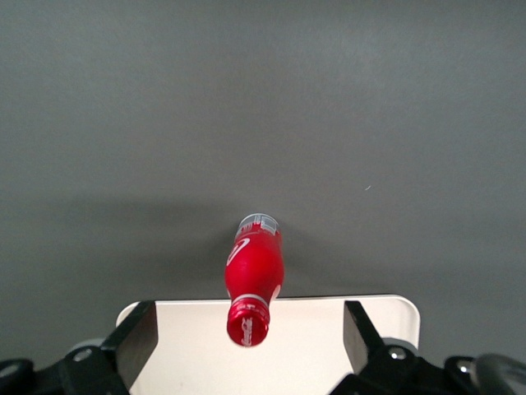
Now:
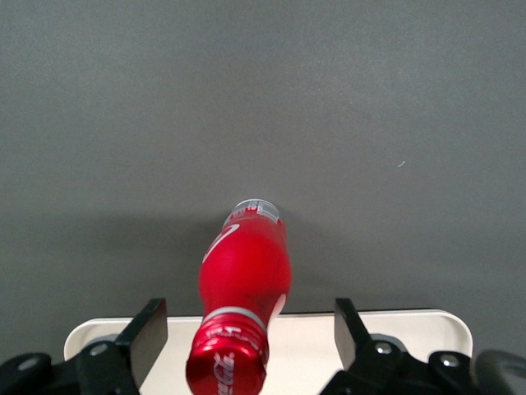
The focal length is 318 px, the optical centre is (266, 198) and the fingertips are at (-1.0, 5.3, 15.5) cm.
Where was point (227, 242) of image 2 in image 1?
[243, 253]
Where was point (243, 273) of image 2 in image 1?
[252, 274]
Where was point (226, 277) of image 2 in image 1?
[244, 276]
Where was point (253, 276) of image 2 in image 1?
[257, 276]
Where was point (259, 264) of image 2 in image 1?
[261, 268]
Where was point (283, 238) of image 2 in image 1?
[280, 246]
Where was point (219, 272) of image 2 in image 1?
[239, 273]
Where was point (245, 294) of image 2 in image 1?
[256, 287]
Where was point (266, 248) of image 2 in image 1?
[268, 257]
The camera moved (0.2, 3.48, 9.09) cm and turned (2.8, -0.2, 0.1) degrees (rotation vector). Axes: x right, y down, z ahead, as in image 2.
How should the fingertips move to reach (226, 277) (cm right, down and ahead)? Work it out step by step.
Match in image 1: (244, 276)
Lens distortion: small
With the camera's turn undone = (244, 276) rotated by (-2.8, 0.2, -0.1) degrees = (245, 293)
Parallax in x = 245 - 226 = 19 px
Pixels from centre = 245 - 266 = -21 px
Depth = (focal length × move right - pixels from centre × move ahead) / parallax = (318 × 0.2 - (-21) × 9.09) / 19 = (63.6 - (-190.89)) / 19 = 254.49 / 19 = 13.4 cm
Right of the camera = (x - centre x) × depth / focal length = (226 - 266) × 13.4 / 318 = -1.7 cm
Down from the camera = (y - centre y) × depth / focal length = (277 - 198) × 13.4 / 318 = 3.3 cm
Offset = (right, down, depth) - fingertips = (-1.7, 3.3, 13.4) - (-1.0, 5.3, 15.5) = (-0.7, -2.0, -2.1) cm
Would closing now pinch that exact spot? no
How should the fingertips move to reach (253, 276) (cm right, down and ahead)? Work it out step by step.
Match in image 1: (257, 276)
Lens distortion: small
With the camera's turn undone = (257, 276) rotated by (-2.8, 0.2, -0.1) degrees = (258, 293)
Parallax in y = 293 - 276 = 17 px
Pixels from centre = 293 - 198 = 95 px
Depth = (focal length × move down - pixels from centre × move ahead) / parallax = (318 × 3.48 - 95 × 9.09) / 17 = (1106.64 - 863.55) / 17 = 243.09 / 17 = 14.3 cm
Right of the camera = (x - centre x) × depth / focal length = (253 - 266) × 14.3 / 318 = -0.6 cm
Down from the camera = (y - centre y) × depth / focal length = (276 - 198) × 14.3 / 318 = 3.5 cm
Offset = (right, down, depth) - fingertips = (-0.6, 3.5, 14.3) - (-1.0, 5.3, 15.5) = (0.4, -1.8, -1.2) cm
Would closing now pinch that exact spot? no
